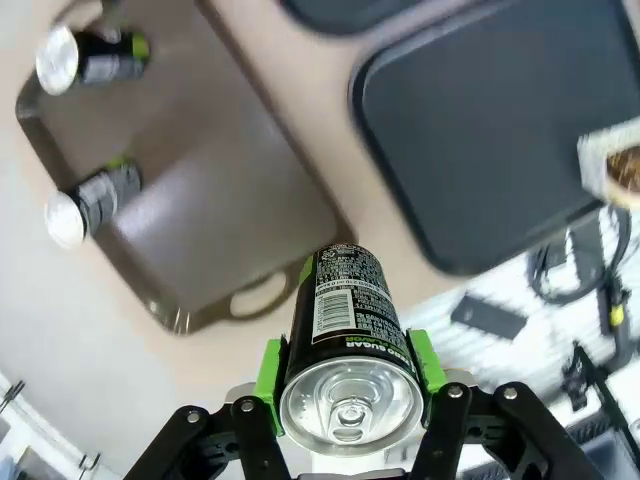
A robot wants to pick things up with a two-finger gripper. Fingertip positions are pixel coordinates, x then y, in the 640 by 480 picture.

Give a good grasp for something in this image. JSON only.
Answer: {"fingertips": [[63, 176], [101, 240]]}

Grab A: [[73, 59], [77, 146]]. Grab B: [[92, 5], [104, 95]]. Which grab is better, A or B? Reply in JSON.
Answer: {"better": "B", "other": "finger_hits_object"}

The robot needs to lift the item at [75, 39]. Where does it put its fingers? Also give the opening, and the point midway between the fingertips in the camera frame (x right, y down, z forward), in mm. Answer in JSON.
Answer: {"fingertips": [[78, 98], [81, 15]], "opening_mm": 75, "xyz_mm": [-203, -158, 229]}

